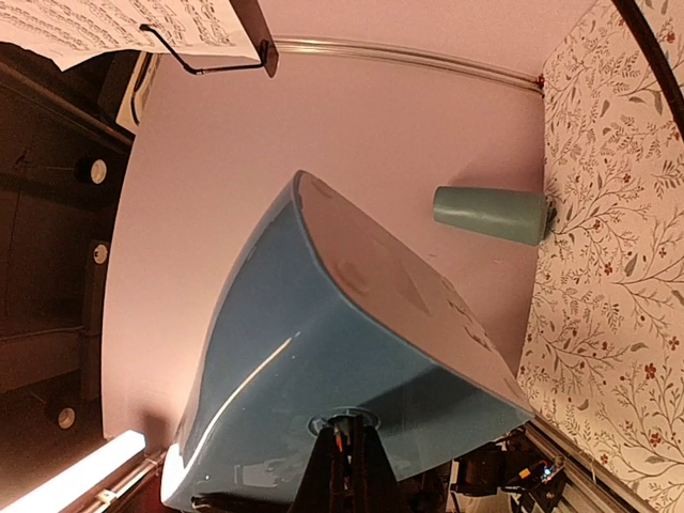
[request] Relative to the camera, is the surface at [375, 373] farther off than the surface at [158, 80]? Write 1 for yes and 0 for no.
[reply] 0
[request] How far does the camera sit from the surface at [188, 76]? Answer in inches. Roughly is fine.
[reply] Roughly 30 inches.
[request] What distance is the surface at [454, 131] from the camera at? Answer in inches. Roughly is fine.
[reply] That's 29 inches.
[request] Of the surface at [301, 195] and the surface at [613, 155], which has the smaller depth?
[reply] The surface at [301, 195].
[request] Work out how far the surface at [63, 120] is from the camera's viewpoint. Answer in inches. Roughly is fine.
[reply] Somewhere near 65 inches.
